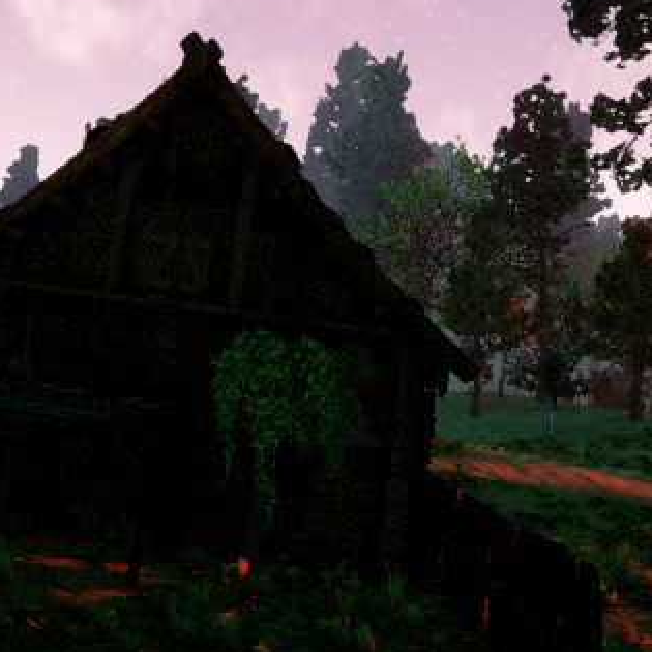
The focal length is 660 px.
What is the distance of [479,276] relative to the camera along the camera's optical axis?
48471mm

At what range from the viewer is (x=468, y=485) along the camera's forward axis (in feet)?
60.3

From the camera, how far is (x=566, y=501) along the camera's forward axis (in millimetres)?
17956

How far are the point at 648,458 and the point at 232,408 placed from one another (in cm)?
2676

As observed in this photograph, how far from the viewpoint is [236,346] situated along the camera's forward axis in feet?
33.7

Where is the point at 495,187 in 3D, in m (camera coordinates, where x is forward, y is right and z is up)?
(53.73, 12.25, 10.73)

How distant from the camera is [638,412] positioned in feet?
135

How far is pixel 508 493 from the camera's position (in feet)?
59.7

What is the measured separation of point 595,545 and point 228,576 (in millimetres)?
7367

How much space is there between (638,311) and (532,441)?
10807 mm

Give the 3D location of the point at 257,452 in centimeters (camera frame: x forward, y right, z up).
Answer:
(1014, -111, -190)

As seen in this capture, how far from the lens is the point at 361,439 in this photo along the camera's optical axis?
33.8 feet

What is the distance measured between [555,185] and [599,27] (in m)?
13.2

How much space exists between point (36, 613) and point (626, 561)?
30.7ft

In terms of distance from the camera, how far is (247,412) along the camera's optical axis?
33.7 ft

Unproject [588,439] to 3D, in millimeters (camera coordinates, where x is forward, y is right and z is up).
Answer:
(37780, 12888, -5706)

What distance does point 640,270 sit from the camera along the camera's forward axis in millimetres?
40352
